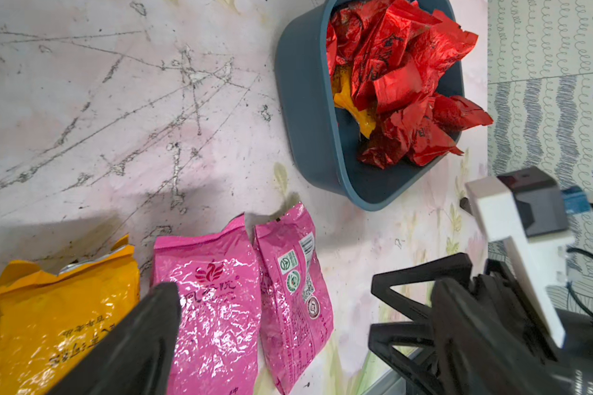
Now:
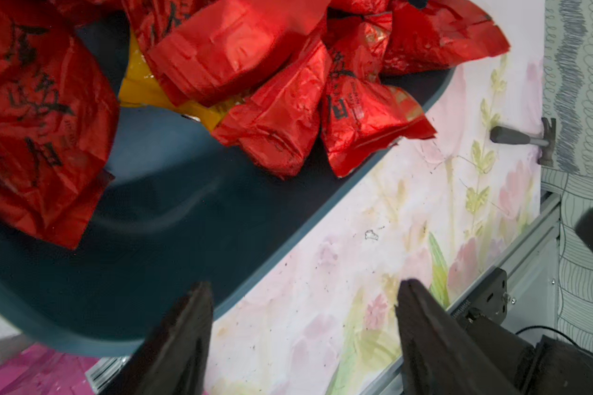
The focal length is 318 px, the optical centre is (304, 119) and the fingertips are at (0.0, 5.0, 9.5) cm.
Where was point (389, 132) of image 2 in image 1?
[440, 150]
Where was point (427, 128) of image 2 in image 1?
[457, 152]
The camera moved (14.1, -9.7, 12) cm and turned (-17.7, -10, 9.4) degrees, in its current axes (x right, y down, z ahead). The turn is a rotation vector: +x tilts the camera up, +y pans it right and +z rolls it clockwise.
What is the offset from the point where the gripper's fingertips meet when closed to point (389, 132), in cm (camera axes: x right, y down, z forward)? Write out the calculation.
Match in image 1: (440, 150)
Lens distortion: small
With the camera's turn undone = (440, 150) rotated by (17.7, 10, -9.4) degrees = (513, 18)
Parallax in x = 513 - 389 = 124 px
Pixels from centre = 513 - 304 = 209 px
Depth = (focal length · move right - pixels from centre · move ahead) / parallax = (318 · 14.1 - 209 · 12) / 124 = (4483.8 - 2508) / 124 = 1975.8 / 124 = 15.9 cm
Right of the camera = (x - centre x) · depth / focal length = (389 - 304) · 15.9 / 318 = 4.2 cm
Down from the camera = (y - centre y) · depth / focal length = (132 - 119) · 15.9 / 318 = 0.7 cm
From the fingertips = (right, down, depth) - fingertips = (4.2, 0.7, 15.9) - (0.0, 5.0, 9.5) = (4.2, -4.3, 6.4) cm
Between the fingers? no
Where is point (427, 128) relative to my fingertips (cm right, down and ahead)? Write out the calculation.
Match in image 1: (457, 152)
Lens distortion: small
With the camera's turn undone = (457, 152) rotated by (17.7, 10, -9.4) degrees = (534, 16)
Parallax in y = 16 - 128 = -112 px
Pixels from centre = 16 - 119 = -103 px
Depth = (focal length · move down - pixels from centre · move ahead) / parallax = (318 · (-9.7) - (-103) · 12) / (-112) = (-3084.6 - (-1236)) / (-112) = -1848.6 / (-112) = 16.5 cm
Right of the camera = (x - centre x) · depth / focal length = (427 - 304) · 16.5 / 318 = 6.4 cm
Down from the camera = (y - centre y) · depth / focal length = (128 - 119) · 16.5 / 318 = 0.5 cm
From the fingertips = (right, down, depth) - fingertips = (6.4, 0.5, 16.5) - (0.0, 5.0, 9.5) = (6.4, -4.5, 7.0) cm
Between the fingers? no
